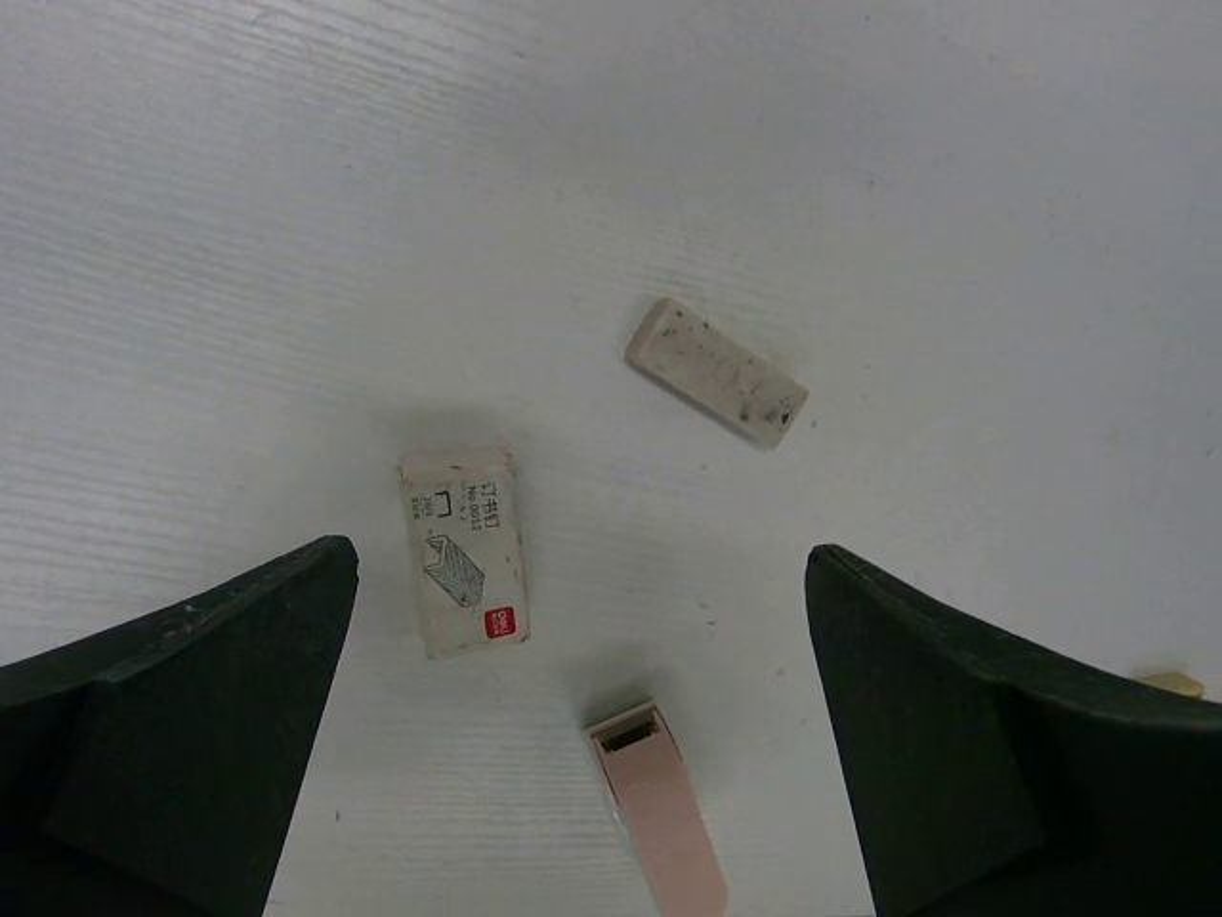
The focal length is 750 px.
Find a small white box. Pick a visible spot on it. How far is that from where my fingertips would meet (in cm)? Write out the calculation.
Where the fingertips would meet: at (576, 555), depth ≈ 14.9 cm
Small white box: at (461, 497), depth ≈ 19.7 cm
Ahead = object depth - fingertip depth = 19.7 - 14.9 = 4.8 cm
Right of the fingertips ≈ -3.2 cm
Down from the fingertips ≈ -1.0 cm
Straight-line distance = sqrt(ahead^2 + right^2 + down^2) = sqrt(4.8^2 + (-3.2)^2 + (-1.0)^2) = 5.9 cm
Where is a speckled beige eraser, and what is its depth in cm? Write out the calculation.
Location: (676, 348)
Edges: (697, 404), (736, 345)
Span in the image = sqrt((736 - 697)^2 + (404 - 345)^2) = 71 px
True span ≈ 2.0 cm
Distance = focal length * true span / span in the image = 750 * 2.0 / 71 = 21.1 cm
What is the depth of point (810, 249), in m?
0.222
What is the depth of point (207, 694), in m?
0.096
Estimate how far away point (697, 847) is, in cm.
22.4
